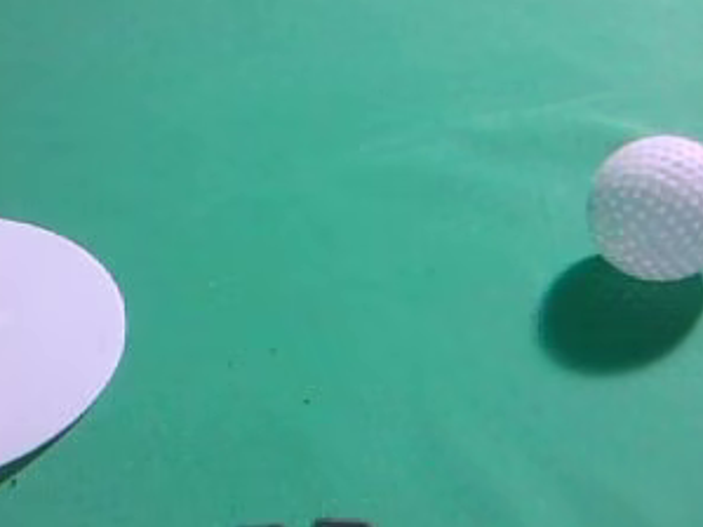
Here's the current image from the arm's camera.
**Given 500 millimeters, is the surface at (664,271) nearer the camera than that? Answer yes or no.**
yes

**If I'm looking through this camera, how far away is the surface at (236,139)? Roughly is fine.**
424 millimeters

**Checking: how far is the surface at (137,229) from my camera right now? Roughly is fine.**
387 millimeters

